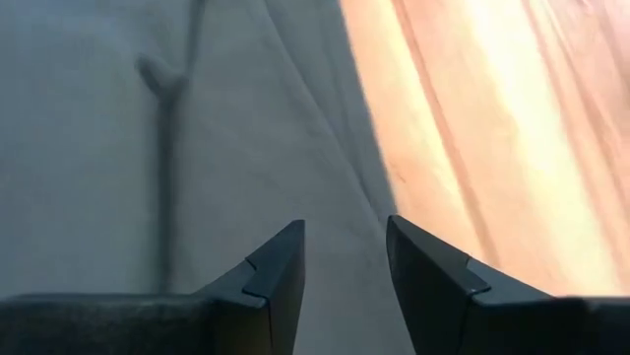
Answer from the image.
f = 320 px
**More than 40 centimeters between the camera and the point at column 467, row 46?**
No

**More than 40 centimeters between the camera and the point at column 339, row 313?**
No

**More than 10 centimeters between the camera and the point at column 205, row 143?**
Yes

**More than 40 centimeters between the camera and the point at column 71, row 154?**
No

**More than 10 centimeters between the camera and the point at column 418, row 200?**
Yes

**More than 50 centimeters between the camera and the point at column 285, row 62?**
No

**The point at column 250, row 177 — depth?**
Measured from the camera, the point at column 250, row 177 is 19.3 centimeters away.

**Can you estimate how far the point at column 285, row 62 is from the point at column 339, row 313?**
A straight line from the point at column 339, row 313 to the point at column 285, row 62 would be 15.6 centimeters long.

